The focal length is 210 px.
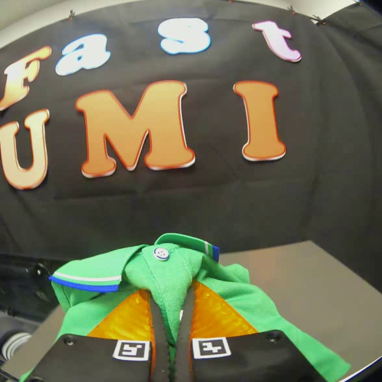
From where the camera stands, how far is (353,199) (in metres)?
0.66

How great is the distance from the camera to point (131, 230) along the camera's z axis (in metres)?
0.65

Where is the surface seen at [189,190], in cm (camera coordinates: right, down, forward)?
(-0.4, -0.1, 63.6)

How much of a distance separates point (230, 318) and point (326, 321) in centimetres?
15.6

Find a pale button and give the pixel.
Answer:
(161, 253)

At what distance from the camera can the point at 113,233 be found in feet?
2.14

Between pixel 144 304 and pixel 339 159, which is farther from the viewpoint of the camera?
pixel 339 159

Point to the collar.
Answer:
(89, 279)

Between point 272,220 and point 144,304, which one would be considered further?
point 272,220

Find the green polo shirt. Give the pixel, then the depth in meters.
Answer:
(167, 281), 0.119 meters

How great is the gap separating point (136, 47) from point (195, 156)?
51.7 centimetres

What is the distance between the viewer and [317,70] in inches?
23.40

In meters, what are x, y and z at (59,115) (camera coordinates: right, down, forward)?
(-0.448, -0.308, 0.589)

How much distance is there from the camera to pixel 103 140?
0.60 m

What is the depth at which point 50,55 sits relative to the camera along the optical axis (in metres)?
0.56

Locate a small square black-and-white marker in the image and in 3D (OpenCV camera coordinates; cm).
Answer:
(130, 348), at (-2.0, 6.5, 5.3)

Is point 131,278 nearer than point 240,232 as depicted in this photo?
Yes

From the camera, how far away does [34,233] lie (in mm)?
653

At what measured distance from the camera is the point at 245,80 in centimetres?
59.2

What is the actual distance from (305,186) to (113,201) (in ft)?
2.07

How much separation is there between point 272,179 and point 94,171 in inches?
22.03
